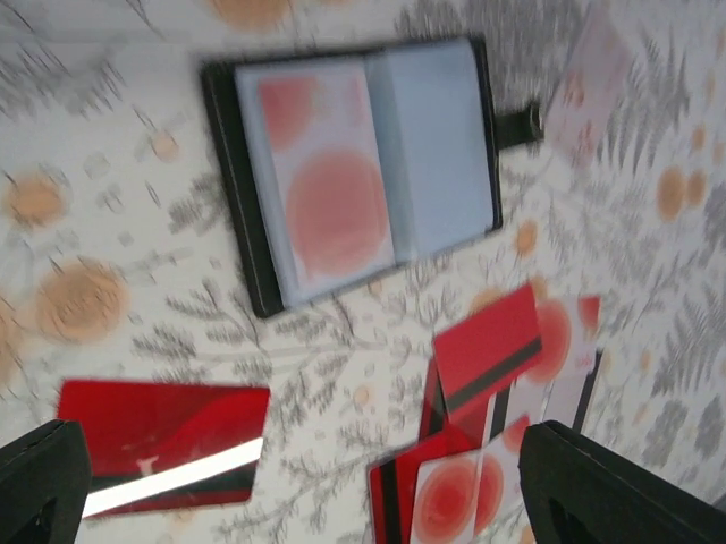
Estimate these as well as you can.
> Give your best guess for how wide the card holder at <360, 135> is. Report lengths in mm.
Just about 100 millimeters.
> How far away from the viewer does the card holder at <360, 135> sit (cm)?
21.4 centimeters from the camera.
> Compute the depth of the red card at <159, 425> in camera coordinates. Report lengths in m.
Its depth is about 0.194 meters.
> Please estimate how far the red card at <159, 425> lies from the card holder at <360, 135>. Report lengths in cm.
My estimate is 14.7 centimeters.
